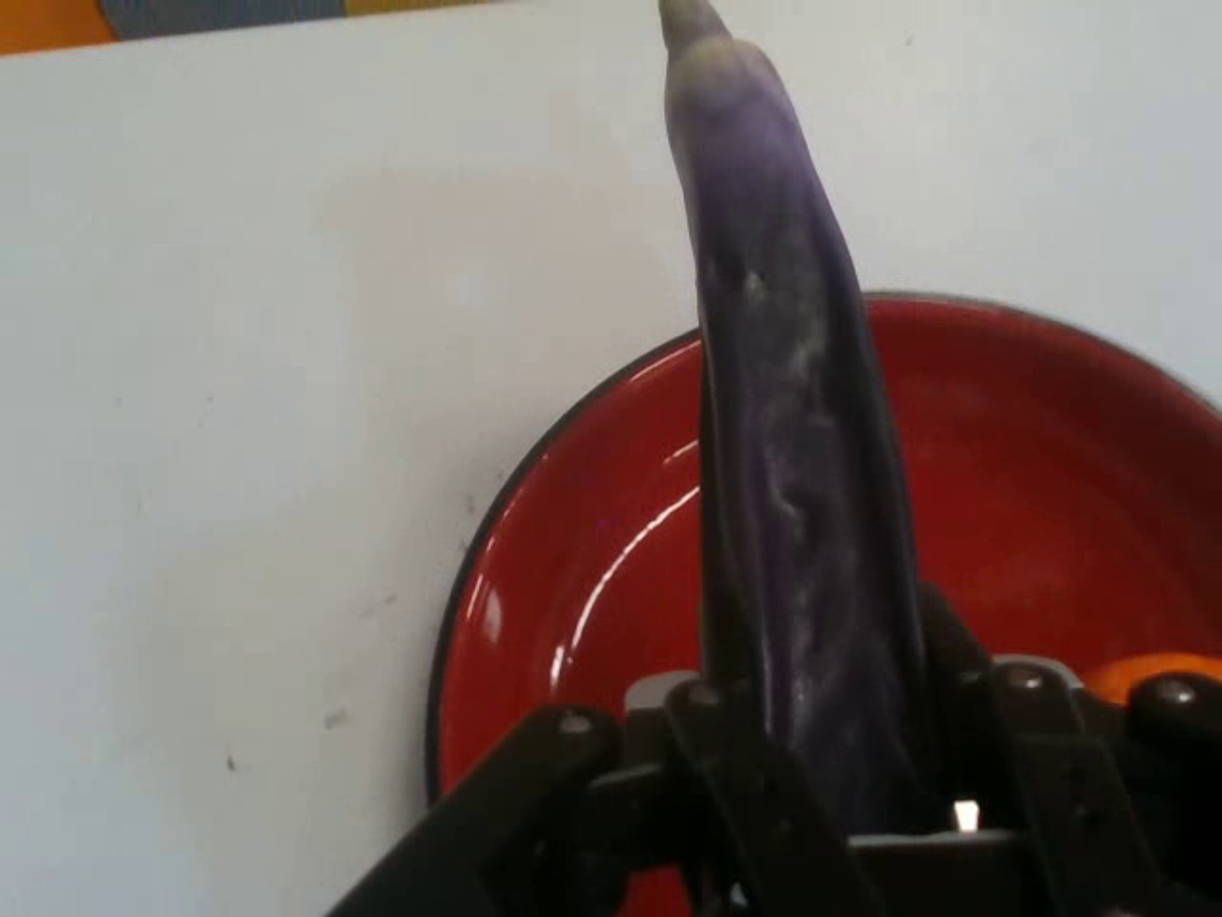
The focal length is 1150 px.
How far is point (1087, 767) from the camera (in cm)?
11.1
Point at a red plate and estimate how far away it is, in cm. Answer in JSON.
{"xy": [1062, 463], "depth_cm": 34.9}
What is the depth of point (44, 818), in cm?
31.8
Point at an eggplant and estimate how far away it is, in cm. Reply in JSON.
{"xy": [812, 621], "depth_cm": 15.7}
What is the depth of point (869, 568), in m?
0.160
